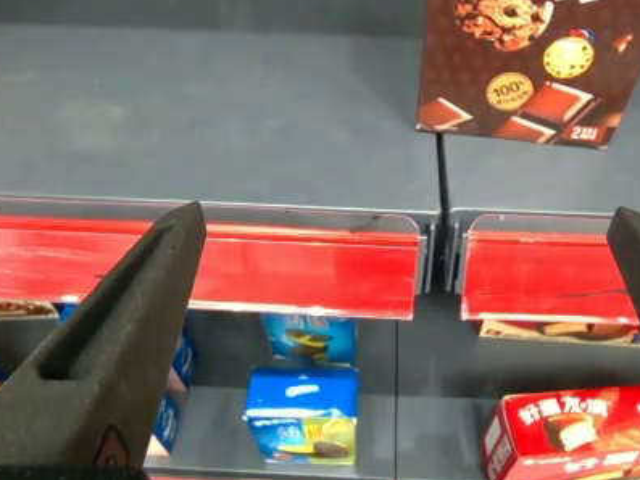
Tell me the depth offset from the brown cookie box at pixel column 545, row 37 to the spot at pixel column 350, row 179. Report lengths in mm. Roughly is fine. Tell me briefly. Close to 34 mm.
